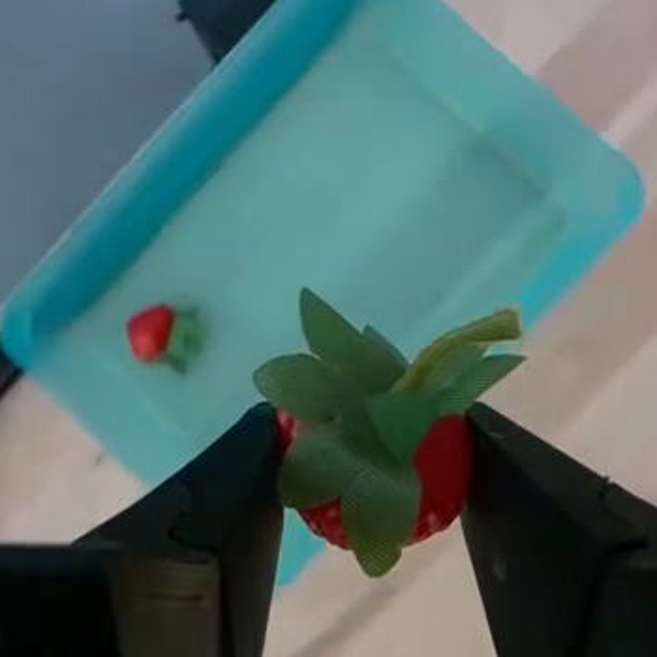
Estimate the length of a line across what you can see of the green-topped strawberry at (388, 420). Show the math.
Real span ≈ 3.6 cm
Endpoints: (259, 369), (470, 454)
Span in pixels = sqrt((470 - 259)^2 + (454 - 369)^2) = 227 px
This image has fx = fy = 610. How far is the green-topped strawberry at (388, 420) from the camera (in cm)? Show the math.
Distance = focal length * real span / span in pixels = 610 * 3.6 / 227 = 9.7 cm
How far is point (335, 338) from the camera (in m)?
0.10
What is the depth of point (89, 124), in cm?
123.5
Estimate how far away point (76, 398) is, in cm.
31.2
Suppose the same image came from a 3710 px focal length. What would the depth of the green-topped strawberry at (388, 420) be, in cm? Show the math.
Distance = focal length * real span / span in pixels = 3710 * 3.6 / 227 = 58.8 cm
